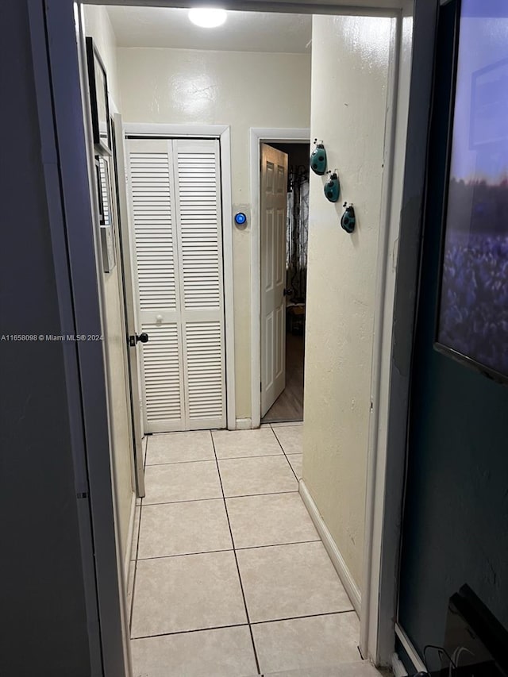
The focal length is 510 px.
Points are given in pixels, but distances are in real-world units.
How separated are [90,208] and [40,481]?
0.78 metres

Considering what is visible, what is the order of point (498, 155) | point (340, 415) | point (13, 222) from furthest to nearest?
1. point (340, 415)
2. point (13, 222)
3. point (498, 155)

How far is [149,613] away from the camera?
2.02 metres

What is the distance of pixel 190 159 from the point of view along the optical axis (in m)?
3.30

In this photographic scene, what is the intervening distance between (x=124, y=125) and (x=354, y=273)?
2.02 meters

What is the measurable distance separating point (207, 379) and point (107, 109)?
2012mm

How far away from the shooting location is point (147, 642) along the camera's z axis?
6.14ft

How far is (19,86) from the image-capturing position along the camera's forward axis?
1229 millimetres

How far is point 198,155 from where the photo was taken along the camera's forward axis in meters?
3.30

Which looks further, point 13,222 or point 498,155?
point 13,222

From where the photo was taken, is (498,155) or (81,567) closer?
(498,155)

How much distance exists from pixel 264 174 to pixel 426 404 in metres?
2.49

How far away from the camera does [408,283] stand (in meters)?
1.45

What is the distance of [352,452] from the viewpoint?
6.63 feet

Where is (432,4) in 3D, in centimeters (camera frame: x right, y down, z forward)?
(45, -84, 128)

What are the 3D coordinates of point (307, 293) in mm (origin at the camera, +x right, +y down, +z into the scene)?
(278, -235, 2637)

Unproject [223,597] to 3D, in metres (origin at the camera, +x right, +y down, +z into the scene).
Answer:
(-0.13, 1.07, 2.10)

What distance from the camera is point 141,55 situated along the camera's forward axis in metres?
3.11

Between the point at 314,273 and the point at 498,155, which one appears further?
the point at 314,273

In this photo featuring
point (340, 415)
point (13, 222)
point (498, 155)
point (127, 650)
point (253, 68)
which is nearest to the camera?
point (498, 155)

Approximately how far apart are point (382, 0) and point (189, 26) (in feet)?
5.92

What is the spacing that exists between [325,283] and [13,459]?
1.45 m

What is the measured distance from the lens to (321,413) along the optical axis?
242cm
